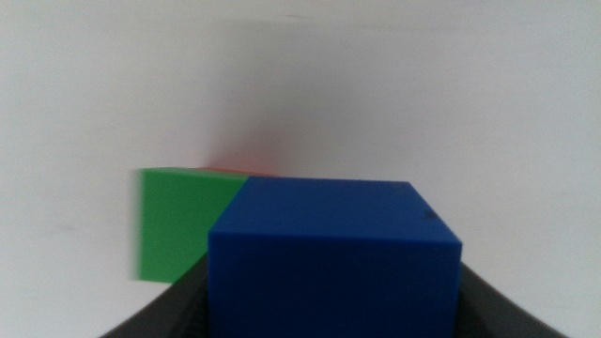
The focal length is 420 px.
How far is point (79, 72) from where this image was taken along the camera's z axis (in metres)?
0.284

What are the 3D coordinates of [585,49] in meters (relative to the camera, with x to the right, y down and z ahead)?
(0.194, -0.081, 0.283)

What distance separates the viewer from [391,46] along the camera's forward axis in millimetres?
283

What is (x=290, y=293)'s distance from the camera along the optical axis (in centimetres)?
9.2

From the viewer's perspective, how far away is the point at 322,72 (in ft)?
0.931

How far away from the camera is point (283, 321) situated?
0.307ft

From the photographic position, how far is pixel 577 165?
0.282 m

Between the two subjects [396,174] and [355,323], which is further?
[396,174]

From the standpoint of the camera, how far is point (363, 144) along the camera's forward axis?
28.3 centimetres

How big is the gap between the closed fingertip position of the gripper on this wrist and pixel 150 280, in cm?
10.2

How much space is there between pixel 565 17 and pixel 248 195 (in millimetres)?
272

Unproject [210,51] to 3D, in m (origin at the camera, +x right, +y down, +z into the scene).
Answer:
(-0.056, -0.080, 0.284)

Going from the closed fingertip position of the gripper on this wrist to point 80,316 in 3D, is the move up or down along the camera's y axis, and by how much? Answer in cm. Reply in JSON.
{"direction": "down", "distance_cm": 6.5}

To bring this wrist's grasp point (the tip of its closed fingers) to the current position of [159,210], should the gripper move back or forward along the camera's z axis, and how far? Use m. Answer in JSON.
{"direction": "forward", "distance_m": 0.066}

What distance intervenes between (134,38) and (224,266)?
0.787 ft

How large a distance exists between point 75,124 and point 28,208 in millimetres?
64

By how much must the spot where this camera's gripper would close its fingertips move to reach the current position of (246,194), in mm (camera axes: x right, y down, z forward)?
(-22, -25, 13)

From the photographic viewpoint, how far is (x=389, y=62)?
283 millimetres

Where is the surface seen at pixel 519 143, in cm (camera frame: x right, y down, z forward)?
(14.9, -1.9, 28.2)

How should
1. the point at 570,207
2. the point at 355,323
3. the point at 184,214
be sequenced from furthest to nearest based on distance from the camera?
the point at 570,207, the point at 184,214, the point at 355,323

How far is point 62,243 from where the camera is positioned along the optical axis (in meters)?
0.283

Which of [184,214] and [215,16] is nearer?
[184,214]

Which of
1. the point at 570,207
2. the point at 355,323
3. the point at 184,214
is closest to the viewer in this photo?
the point at 355,323

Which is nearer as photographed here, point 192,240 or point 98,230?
point 192,240

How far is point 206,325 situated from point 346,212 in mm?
45

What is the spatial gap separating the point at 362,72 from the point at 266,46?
0.218 ft

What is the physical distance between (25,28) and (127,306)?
0.197m
